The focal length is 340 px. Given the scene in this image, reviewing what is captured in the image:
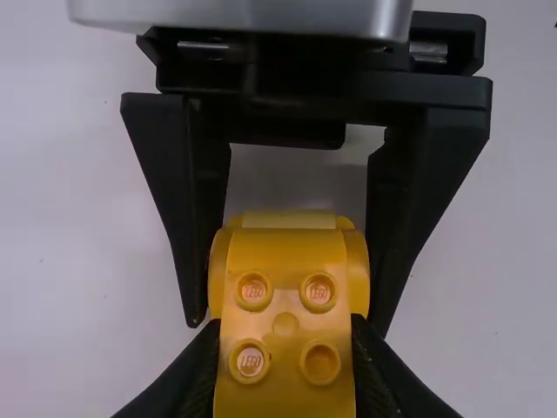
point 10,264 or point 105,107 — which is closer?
point 10,264

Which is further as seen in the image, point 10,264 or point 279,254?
point 10,264

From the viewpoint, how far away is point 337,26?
0.166 ft

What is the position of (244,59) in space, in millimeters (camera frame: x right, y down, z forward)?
(-12, -43, 95)

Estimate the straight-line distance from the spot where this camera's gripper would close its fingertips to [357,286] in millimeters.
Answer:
24

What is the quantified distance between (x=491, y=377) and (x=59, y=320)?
0.17 m

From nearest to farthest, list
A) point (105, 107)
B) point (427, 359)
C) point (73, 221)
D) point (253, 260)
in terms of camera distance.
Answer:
point (253, 260), point (427, 359), point (73, 221), point (105, 107)

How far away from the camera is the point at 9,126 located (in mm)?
184

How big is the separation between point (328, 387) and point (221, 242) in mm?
55

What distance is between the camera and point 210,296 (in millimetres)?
102

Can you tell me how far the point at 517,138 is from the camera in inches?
6.87

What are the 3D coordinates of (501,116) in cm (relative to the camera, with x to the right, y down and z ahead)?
(11.6, -5.2, 18.1)

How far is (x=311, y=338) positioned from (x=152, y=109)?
73 mm

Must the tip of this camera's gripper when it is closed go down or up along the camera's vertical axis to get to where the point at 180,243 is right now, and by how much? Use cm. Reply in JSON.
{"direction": "up", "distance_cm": 2.5}

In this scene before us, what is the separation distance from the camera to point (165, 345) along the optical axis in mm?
134

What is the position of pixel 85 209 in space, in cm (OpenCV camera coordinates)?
(-9.6, -0.1, 16.1)

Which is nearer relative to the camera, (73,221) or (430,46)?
(430,46)

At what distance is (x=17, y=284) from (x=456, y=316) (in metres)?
0.19

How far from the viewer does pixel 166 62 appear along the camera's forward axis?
0.326 feet

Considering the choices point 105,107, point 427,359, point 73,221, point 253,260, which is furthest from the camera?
point 105,107

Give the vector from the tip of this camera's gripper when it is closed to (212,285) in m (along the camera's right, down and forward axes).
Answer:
(-0.023, -0.012, 0.008)

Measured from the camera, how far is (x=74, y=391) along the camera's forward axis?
0.13 m

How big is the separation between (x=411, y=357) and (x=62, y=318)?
0.14 metres

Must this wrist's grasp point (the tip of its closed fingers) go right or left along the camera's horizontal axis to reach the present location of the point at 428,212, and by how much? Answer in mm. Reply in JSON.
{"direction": "right", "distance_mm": 41}

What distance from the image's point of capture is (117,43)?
0.692ft

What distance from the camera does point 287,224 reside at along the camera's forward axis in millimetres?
107
